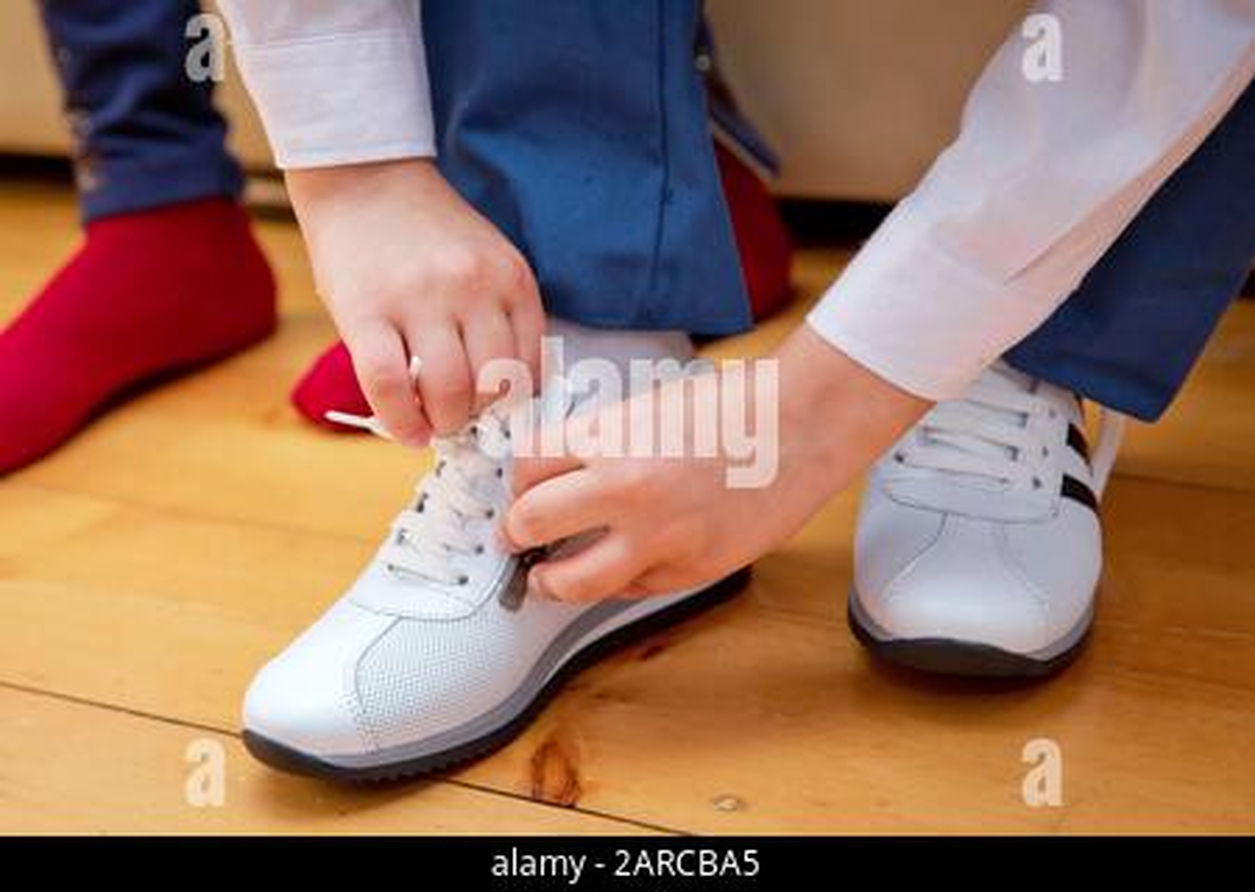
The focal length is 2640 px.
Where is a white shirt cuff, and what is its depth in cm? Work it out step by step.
Pixel: (341, 98)
Edge pixels: (249, 90), (430, 107)
Size in the image = sqrt((430 - 249)^2 + (107 - 90)^2) = 182 px
Actual size ≈ 7.4 cm
Distance = focal length * actual size / size in the image = 2640 * 7.4 / 182 = 107.3 cm
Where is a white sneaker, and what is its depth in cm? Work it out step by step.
Pixel: (439, 636)
Edge pixels: (260, 759), (746, 575)
Size in the image = sqrt((746 - 260)^2 + (759 - 575)^2) = 520 px
Actual size ≈ 20.9 cm
Distance = focal length * actual size / size in the image = 2640 * 20.9 / 520 = 106.1 cm
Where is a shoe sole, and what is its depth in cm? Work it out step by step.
Pixel: (506, 726)
Edge pixels: (283, 770), (746, 581)
Size in the image = sqrt((746 - 283)^2 + (770 - 581)^2) = 500 px
Actual size ≈ 19.5 cm
Distance = focal length * actual size / size in the image = 2640 * 19.5 / 500 = 103.0 cm
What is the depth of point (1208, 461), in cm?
131.6
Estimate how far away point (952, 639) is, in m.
1.070
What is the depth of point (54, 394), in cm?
140.2
